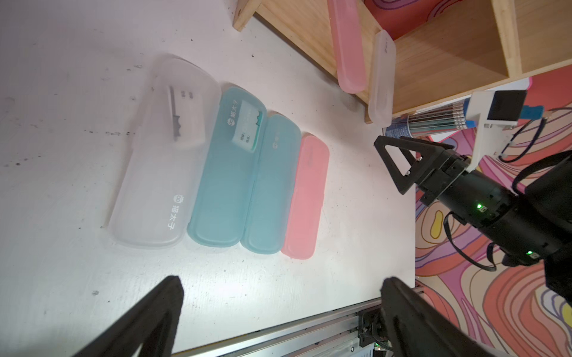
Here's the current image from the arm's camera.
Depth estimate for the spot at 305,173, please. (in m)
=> Approx. 0.385 m
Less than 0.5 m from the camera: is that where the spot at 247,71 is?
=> Yes
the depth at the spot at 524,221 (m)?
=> Approx. 0.229 m
